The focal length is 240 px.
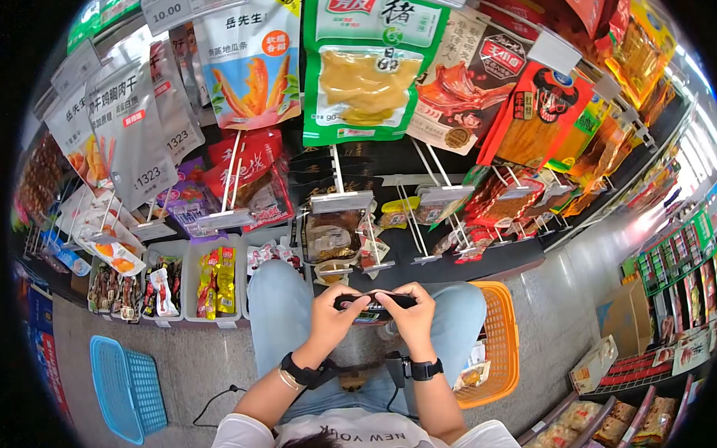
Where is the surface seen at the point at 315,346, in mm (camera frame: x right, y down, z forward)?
(-70, 190, 334)

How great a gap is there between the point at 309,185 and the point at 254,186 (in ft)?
0.458

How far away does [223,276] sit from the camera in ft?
2.506

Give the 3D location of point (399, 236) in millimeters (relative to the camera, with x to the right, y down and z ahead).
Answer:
(175, 52, 1019)

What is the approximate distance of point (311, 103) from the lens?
278 mm

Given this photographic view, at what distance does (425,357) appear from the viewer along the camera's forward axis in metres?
0.345

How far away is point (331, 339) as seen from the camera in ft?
1.119

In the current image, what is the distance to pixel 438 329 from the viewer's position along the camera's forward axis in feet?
1.536

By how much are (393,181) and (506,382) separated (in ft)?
2.722

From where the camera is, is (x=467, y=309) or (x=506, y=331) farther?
(x=506, y=331)

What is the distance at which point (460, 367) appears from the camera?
429 mm

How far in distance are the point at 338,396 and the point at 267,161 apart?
0.516 m

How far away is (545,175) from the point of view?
480 millimetres

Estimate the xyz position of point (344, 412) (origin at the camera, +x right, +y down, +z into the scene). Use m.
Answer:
(-0.035, 0.362, 0.357)

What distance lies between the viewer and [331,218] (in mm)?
419

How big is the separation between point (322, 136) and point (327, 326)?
0.277 meters

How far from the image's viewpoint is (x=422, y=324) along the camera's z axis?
35.9 cm

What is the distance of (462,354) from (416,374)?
6.42 inches

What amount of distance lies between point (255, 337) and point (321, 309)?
23.8 cm
